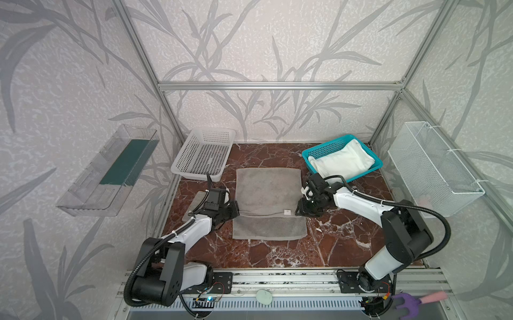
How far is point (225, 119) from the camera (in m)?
1.157
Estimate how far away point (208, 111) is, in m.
1.112
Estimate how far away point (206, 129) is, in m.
1.188
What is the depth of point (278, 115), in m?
1.137
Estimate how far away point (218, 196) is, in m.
0.726
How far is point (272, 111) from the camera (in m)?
1.121
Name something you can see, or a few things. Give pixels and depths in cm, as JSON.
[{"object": "grey folded towel", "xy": [267, 198], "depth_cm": 98.5}, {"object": "grey plastic basket", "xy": [206, 151], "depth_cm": 120.4}, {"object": "teal plastic basket", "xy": [329, 147], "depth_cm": 112.9}]
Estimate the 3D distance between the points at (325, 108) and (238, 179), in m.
0.624
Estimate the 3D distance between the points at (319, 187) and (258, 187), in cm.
38.4
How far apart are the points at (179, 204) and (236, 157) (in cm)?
39.8
